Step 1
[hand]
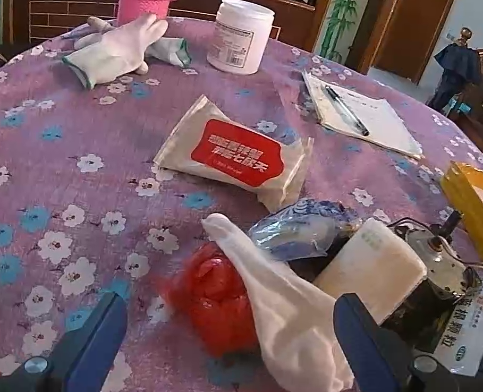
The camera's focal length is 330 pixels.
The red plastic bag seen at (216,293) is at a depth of 159 millimeters.
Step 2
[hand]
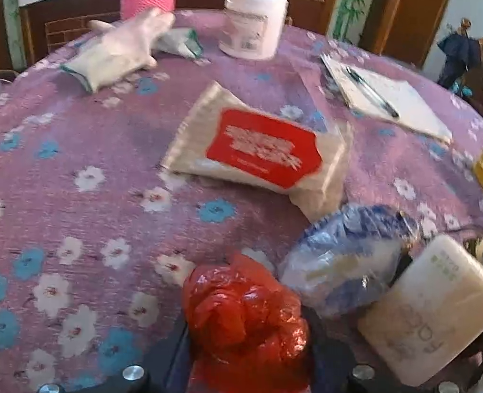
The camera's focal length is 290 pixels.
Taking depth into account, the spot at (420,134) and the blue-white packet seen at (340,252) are 299 millimeters apart.
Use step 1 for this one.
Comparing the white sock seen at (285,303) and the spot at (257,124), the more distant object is the spot at (257,124).
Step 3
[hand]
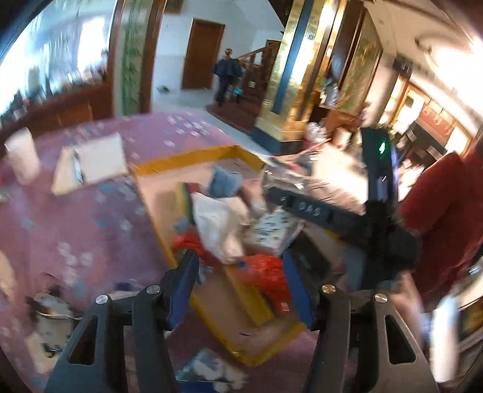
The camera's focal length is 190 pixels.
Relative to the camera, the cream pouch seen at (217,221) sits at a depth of 214 millimeters.
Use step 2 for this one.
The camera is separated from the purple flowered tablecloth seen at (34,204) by 165 millimeters.
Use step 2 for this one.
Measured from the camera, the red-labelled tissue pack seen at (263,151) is 180 millimeters away.
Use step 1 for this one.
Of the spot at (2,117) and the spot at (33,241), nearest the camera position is the spot at (33,241).
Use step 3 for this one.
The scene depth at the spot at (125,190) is 277 millimeters.
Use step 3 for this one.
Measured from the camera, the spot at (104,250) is 191 millimeters away.
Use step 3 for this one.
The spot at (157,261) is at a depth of 206 millimeters.
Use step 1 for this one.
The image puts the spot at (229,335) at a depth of 151 millimeters.
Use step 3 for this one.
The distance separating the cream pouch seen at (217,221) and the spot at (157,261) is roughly 92 millimeters.
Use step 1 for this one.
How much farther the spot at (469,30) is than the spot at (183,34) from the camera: 1852 millimeters.
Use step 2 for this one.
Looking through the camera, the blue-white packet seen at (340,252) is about 122 millimeters away.
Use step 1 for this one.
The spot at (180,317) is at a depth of 170 millimeters.
